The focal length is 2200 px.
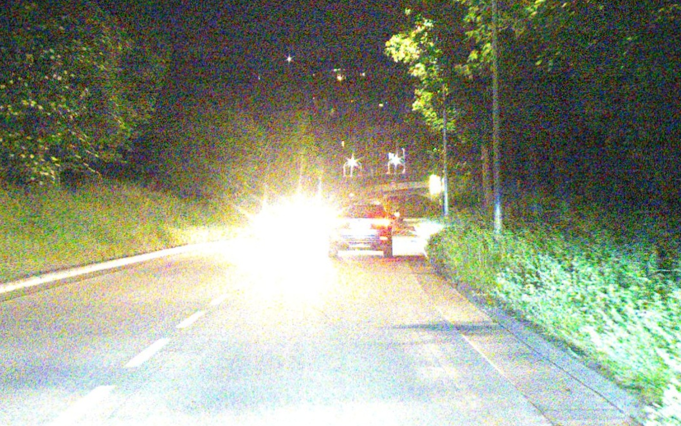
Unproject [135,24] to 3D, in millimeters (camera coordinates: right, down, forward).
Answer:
(-5320, -4846, 57160)

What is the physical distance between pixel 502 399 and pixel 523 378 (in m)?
1.96

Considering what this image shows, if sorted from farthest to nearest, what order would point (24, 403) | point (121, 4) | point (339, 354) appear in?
point (121, 4) → point (339, 354) → point (24, 403)

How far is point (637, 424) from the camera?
579 inches

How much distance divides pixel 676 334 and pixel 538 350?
22.1ft

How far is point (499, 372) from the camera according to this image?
19.1 meters

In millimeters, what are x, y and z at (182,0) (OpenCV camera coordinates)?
(-4459, -5954, 62252)

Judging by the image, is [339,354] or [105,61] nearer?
[339,354]

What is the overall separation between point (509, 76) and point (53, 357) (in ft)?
79.0

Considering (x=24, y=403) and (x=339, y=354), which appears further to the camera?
(x=339, y=354)

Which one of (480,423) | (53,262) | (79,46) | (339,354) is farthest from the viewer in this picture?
(79,46)

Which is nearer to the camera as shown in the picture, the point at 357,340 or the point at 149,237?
the point at 357,340

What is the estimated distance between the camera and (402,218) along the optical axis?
59.9 m

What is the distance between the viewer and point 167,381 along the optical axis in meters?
18.3

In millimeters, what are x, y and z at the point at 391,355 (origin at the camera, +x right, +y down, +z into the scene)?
(489, 1349, 20963)

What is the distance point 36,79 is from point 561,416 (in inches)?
1594

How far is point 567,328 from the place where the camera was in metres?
20.9

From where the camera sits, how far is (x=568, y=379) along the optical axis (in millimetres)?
18402

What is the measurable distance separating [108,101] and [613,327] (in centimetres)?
4108

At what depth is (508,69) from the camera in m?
43.6

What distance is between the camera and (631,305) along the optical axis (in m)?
18.7

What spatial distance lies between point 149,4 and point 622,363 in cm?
4691

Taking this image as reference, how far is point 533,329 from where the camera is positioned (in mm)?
23860
